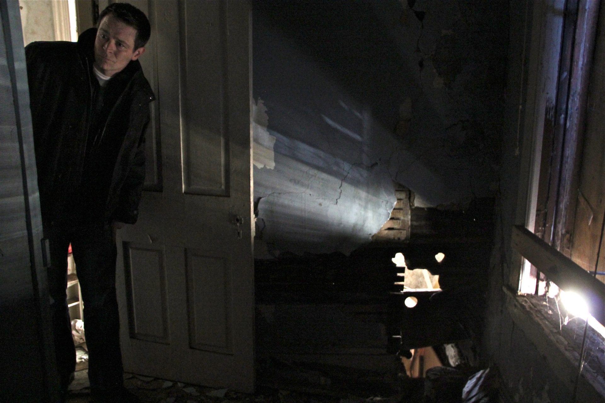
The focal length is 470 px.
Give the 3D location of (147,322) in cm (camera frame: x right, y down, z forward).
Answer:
(-80, 63, 241)

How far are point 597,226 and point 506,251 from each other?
2.00ft

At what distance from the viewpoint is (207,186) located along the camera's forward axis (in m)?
2.20

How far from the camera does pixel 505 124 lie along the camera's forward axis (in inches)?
91.9

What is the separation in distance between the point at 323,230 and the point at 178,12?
1.27m

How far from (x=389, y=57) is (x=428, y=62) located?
0.64 ft

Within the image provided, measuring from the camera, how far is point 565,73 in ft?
6.08

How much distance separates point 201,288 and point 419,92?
1.47 metres

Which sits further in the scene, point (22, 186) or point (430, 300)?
point (430, 300)

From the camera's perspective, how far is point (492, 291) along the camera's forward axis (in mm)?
2441

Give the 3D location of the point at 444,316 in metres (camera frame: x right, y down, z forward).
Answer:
(0.80, 0.65, 2.63)

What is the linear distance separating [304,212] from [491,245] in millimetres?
1023

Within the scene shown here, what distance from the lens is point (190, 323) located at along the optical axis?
236 centimetres

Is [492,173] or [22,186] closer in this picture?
[22,186]

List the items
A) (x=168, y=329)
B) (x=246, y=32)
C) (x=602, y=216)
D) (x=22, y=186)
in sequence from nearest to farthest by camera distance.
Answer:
(x=22, y=186) → (x=602, y=216) → (x=246, y=32) → (x=168, y=329)

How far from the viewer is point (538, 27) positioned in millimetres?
1904

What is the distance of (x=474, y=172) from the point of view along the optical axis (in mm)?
2428

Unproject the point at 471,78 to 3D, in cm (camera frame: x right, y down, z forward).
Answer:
(85, -62, 234)

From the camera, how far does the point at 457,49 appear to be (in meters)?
2.31

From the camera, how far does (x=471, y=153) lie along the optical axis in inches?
95.0

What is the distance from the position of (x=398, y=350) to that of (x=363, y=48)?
5.40 ft

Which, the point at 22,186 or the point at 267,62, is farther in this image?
the point at 267,62

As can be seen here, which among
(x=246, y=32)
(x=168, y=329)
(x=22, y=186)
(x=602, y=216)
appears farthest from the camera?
(x=168, y=329)
